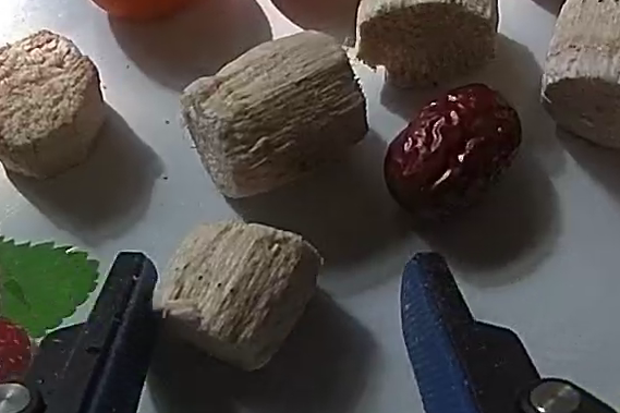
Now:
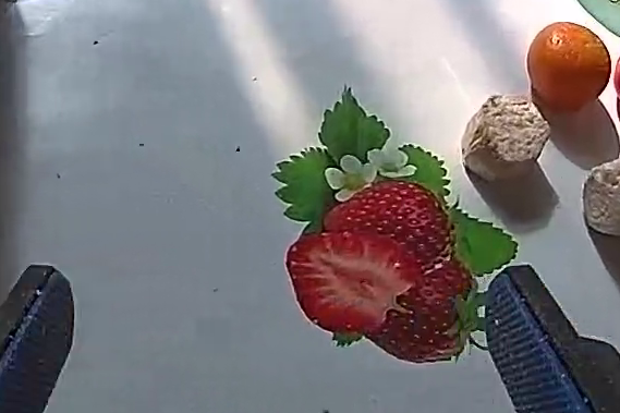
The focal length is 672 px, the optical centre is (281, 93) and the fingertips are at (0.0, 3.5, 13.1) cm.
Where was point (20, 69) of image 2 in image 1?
out of view
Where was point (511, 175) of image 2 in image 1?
[63, 160]
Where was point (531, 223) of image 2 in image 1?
[118, 222]
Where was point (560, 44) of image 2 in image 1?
out of view
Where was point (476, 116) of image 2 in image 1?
out of view
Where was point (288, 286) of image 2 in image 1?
out of view
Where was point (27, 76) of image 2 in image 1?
out of view
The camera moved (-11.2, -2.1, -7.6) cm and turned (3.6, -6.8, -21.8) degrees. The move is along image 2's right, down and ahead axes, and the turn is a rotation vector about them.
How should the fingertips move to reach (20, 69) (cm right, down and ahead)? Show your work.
Same point in image 1: out of view, so can't triangulate
Depth by eye ≈ 22.6 cm
Right of the camera ≈ -9.3 cm
Down from the camera ≈ -0.9 cm
From the fingertips = (right, down, depth) - fingertips = (-9.3, -0.9, 22.6) - (0.0, 3.5, 13.1) = (-9.3, -4.4, 9.5) cm
Between the fingers? no
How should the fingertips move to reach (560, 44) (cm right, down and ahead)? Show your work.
Same point in image 1: out of view, so can't triangulate
Depth by eye ≈ 22.9 cm
Right of the camera ≈ 10.2 cm
Down from the camera ≈ -1.8 cm
From the fingertips = (right, down, depth) - fingertips = (10.2, -1.8, 22.9) - (0.0, 3.5, 13.1) = (10.2, -5.3, 9.8) cm
Between the fingers? no
